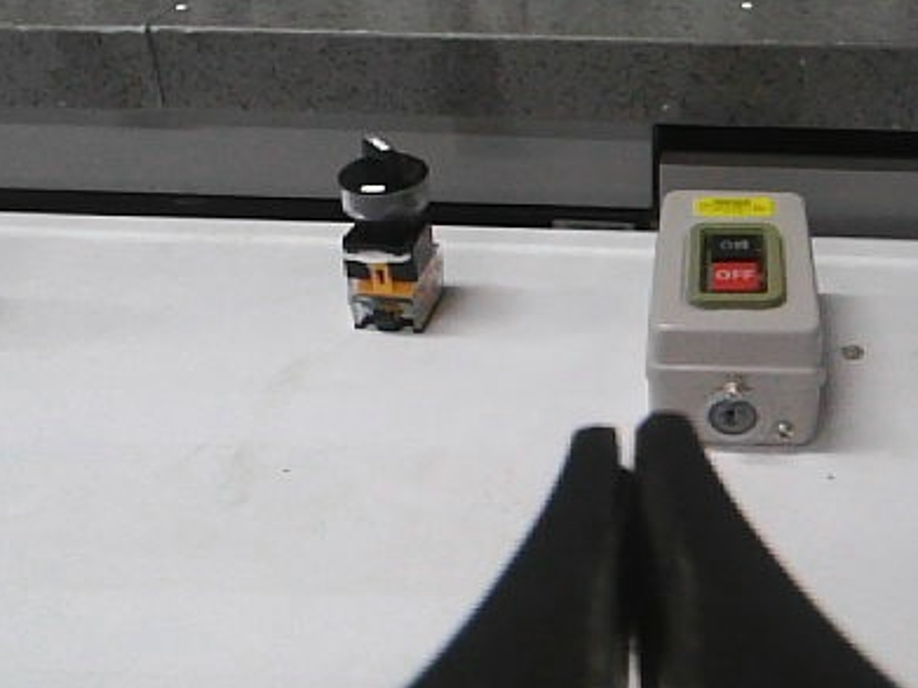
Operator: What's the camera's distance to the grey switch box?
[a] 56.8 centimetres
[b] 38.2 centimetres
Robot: b
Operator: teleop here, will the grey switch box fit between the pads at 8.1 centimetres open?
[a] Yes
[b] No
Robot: a
